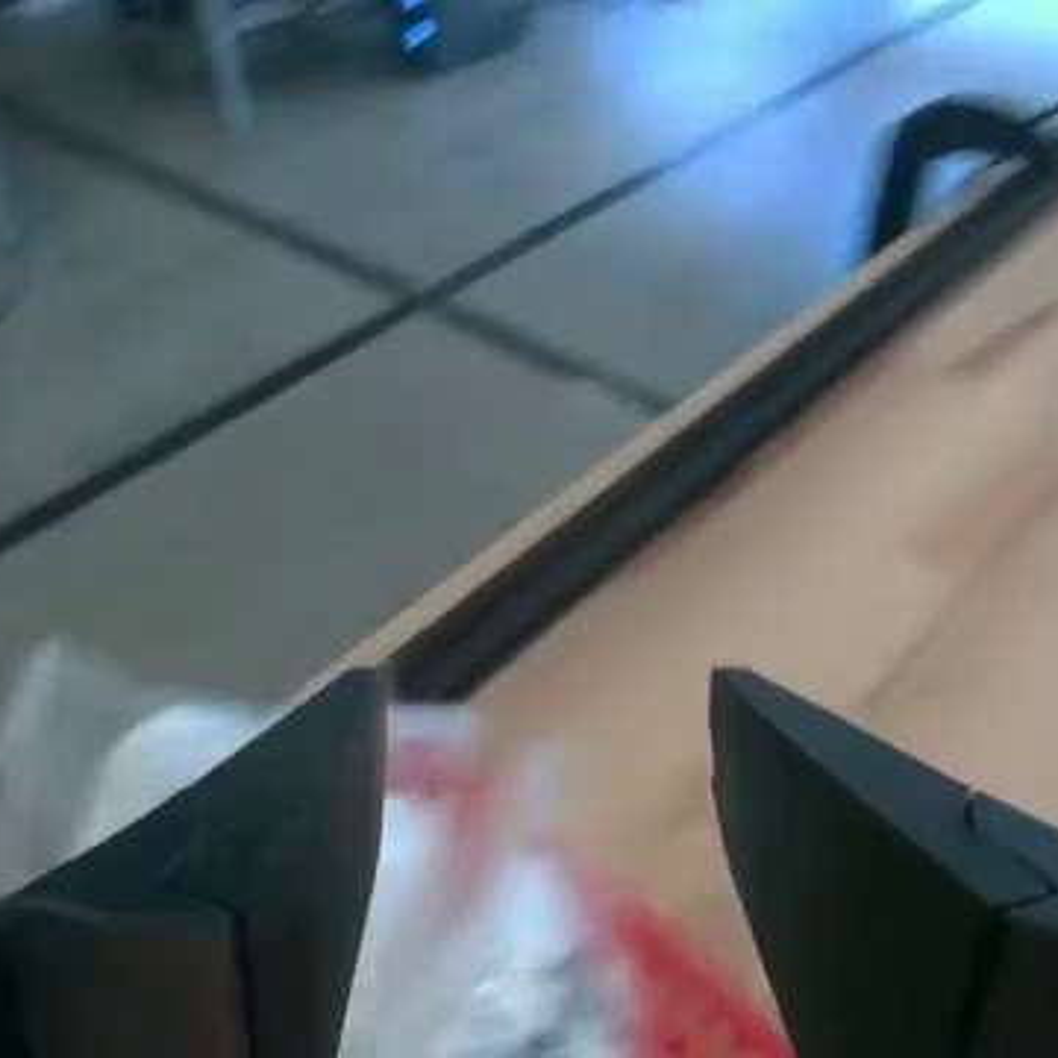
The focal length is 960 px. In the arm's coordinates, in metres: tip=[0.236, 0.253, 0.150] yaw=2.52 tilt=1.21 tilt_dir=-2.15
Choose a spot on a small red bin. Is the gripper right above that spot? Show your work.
Small red bin: at (624, 947)
Going straight down, the gripper lands at: (594, 1039)
Gap right in the picture ~ 0.007 m
Gap up in the picture ~ 0.022 m
Picture right, in the arm's axes = (cos(yaw), sin(yaw)) = (cos(2.52), sin(2.52)) = (-0.813, 0.582)
Picture up, in the arm's axes = (-sin(yaw), cos(yaw)) = (-0.582, -0.813)
Move = gap right * picture right + gap up * picture up = 0.007 * (-0.813, 0.582) + 0.022 * (-0.582, -0.813) = (-0.018, -0.014) m
New position = tip + move = (0.236, 0.253) + (-0.018, -0.014) = (0.218, 0.239) m
Distance to move = sqrt((-0.018)**2 + (-0.014)**2) = 0.023 m
Lined up (within 0.02 m)? 0.023 >= 0.02, so no
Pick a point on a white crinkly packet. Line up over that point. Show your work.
White crinkly packet: at (119, 768)
Going straight down, the gripper lands at: (594, 1039)
Gap right in the picture ~ -0.084 m
Gap up in the picture ~ 0.035 m
Picture right, in the arm's axes = (cos(yaw), sin(yaw)) = (cos(2.52), sin(2.52)) = (-0.813, 0.582)
Picture up, in the arm's axes = (-sin(yaw), cos(yaw)) = (-0.582, -0.813)
Move = gap right * picture right + gap up * picture up = -0.084 * (-0.813, 0.582) + 0.035 * (-0.582, -0.813) = (0.048, -0.077) m
New position = tip + move = (0.236, 0.253) + (0.048, -0.077) = (0.284, 0.176) m
Distance to move = sqrt(0.048**2 + (-0.077)**2) = 0.091 m
Lined up before moving (within 0.02 m)? 0.091 >= 0.02, so no
